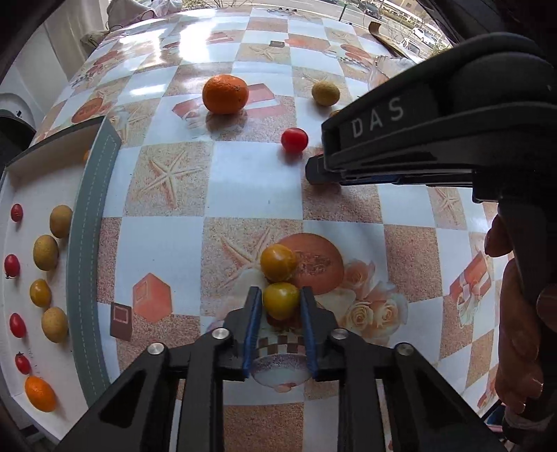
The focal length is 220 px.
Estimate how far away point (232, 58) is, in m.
0.182
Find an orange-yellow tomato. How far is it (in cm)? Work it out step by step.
Location: (279, 261)
Opposite edges: (261, 253), (293, 273)
Apparent size = √((293 − 261)² + (273 − 253)²) = 38 px
Real size ≈ 2.1 cm
Depth = focal length × real size / apparent size = 220 × 2.1 / 38 = 12.2 cm
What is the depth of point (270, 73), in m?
0.181
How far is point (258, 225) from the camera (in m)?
0.140
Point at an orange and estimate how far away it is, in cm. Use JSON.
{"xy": [225, 93], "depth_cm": 13.2}
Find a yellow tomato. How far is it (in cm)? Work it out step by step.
Location: (281, 297)
Opposite edges: (280, 282), (280, 320)
Apparent size = 320 − 282 = 38 px
Real size ≈ 2.2 cm
Depth = focal length × real size / apparent size = 220 × 2.2 / 38 = 12.7 cm
